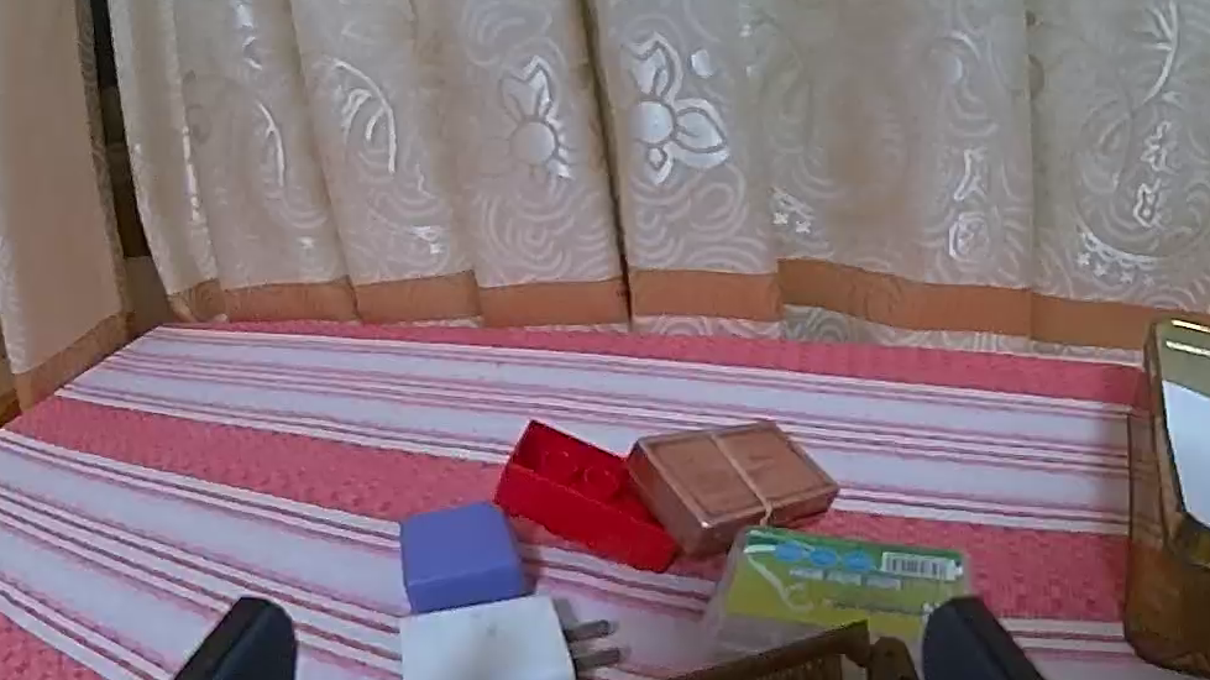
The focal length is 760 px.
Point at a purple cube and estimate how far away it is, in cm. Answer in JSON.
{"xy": [459, 554], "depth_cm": 24.1}
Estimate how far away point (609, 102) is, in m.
0.394
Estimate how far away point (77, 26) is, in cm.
42.6
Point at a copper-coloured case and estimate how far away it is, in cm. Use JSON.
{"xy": [734, 484], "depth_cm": 25.3}
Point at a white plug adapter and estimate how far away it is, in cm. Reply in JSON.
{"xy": [487, 669], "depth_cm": 19.4}
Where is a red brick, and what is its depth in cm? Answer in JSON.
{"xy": [586, 496], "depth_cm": 24.9}
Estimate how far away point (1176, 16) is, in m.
0.287
